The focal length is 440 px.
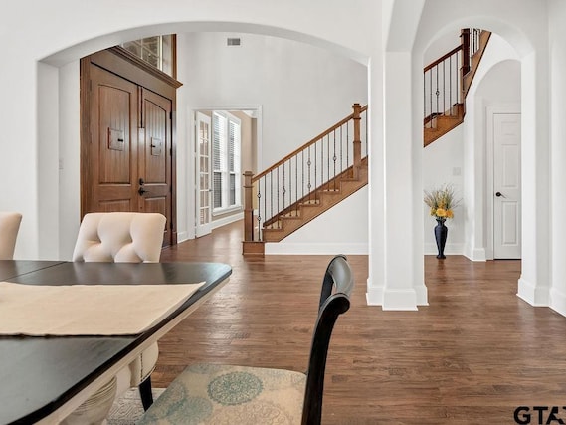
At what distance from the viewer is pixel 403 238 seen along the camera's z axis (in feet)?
12.1

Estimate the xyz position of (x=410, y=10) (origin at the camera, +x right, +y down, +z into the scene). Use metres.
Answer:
(0.89, -1.41, 3.05)

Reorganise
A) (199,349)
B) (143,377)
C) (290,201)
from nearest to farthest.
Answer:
(143,377), (199,349), (290,201)

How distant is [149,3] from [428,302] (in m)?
3.49

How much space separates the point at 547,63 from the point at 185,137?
5837 millimetres

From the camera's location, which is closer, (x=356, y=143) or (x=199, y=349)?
(x=199, y=349)

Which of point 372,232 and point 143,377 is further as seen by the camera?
point 372,232

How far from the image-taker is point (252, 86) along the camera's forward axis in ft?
26.3

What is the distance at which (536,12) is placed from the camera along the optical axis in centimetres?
368

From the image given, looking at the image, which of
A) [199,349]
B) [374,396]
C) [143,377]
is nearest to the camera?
[143,377]

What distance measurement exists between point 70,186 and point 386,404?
3741mm

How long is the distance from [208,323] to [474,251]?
4035 millimetres

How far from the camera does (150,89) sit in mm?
6325

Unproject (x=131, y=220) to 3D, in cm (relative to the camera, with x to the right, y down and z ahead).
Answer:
(-68, 4, 199)

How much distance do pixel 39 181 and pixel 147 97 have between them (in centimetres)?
281

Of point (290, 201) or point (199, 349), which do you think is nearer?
point (199, 349)

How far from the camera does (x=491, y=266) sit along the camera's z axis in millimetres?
5430

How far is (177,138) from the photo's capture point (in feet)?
24.9

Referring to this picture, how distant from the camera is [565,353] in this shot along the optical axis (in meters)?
2.60

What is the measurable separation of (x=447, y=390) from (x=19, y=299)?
1.89m

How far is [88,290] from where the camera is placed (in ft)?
4.45

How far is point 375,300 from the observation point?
3.81 m

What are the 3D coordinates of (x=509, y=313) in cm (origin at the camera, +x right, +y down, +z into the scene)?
(180, 80, 346)
